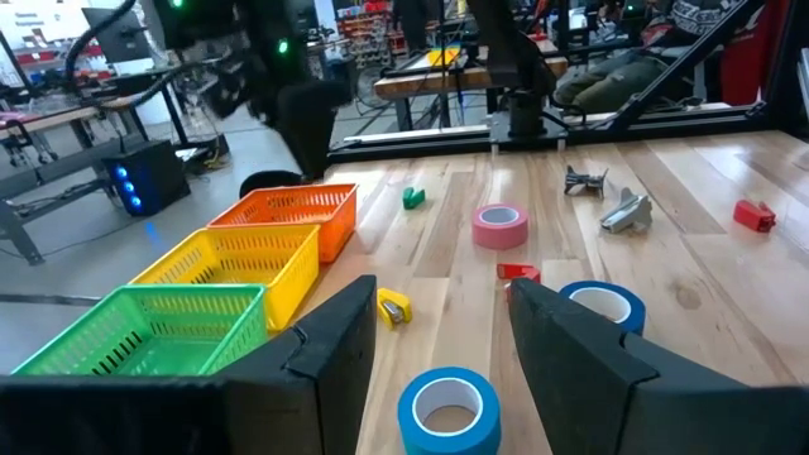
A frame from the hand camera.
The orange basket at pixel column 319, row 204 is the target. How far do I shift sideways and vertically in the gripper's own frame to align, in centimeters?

13cm left and 9cm down.

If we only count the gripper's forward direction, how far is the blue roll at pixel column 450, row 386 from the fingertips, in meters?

0.12m.

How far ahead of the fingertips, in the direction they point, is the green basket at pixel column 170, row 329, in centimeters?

22cm.

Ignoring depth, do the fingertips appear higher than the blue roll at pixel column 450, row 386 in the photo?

Yes.

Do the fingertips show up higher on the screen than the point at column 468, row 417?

Yes.

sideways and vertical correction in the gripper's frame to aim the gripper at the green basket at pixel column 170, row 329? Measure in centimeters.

23cm left and 15cm down.

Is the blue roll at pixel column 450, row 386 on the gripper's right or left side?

Right.

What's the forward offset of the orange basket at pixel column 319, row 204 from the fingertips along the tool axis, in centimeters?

42cm.

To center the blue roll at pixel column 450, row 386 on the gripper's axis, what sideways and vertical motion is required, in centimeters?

2cm right and 13cm down.

